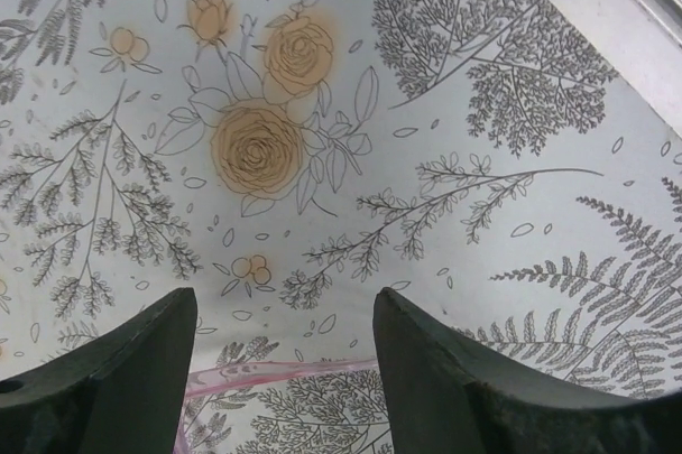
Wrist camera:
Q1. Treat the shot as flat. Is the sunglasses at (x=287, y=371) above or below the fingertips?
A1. below

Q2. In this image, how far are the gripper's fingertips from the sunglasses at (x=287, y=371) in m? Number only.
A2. 0.086

